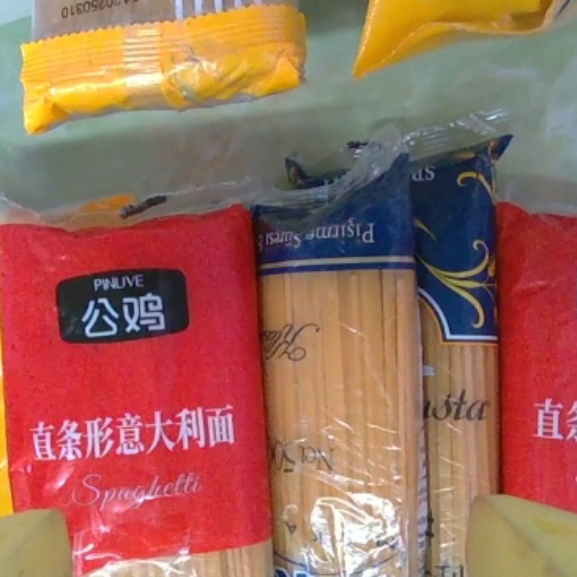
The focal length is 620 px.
### how much to nudge the hand left or right for the blue-ended bag near column 338, row 387
Right by 23 millimeters

### Relative to where the hand is now, is the red bag near column 133, row 387 left or right?
Left

### how much further forward from the gripper tips to the red bag near column 133, row 387
About 87 millimeters

### How far forward until the jaws are level with the blue-ended bag near column 338, row 387?
About 86 millimeters

